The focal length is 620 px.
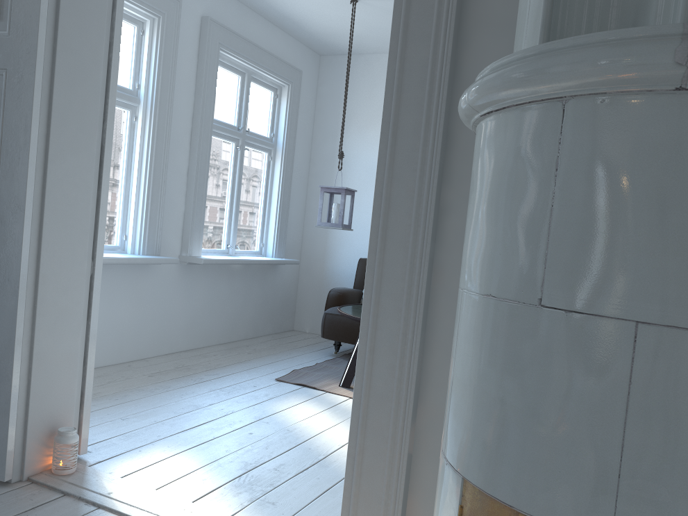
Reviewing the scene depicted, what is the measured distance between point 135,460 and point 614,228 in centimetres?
230

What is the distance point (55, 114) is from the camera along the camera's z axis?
88.0 inches

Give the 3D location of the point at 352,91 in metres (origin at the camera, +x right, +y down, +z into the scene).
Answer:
(0.08, -1.65, 6.11)

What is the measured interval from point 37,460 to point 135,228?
2146 millimetres

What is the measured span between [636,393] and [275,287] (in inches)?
205

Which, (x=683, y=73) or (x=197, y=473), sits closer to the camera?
(x=683, y=73)

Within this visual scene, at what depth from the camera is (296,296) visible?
635cm

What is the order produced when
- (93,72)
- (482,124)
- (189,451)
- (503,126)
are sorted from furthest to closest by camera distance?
(189,451) > (93,72) > (482,124) > (503,126)

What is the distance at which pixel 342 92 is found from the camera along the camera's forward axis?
615 centimetres

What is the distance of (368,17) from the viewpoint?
5.06 m

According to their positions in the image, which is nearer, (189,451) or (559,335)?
(559,335)

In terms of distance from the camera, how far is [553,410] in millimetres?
905

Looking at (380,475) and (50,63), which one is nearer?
(380,475)

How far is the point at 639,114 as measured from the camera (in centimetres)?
85

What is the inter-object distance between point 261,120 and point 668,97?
500 centimetres

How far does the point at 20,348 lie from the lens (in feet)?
7.22

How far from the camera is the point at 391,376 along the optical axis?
1611mm

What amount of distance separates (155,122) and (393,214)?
3046 mm

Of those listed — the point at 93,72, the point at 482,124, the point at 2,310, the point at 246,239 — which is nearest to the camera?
the point at 482,124

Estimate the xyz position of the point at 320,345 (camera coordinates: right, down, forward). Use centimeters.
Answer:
(-22, 80, 564)

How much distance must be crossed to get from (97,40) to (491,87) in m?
1.89

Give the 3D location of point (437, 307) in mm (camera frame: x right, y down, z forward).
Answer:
(244, 130, 1616)

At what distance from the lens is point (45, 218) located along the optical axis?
224 centimetres
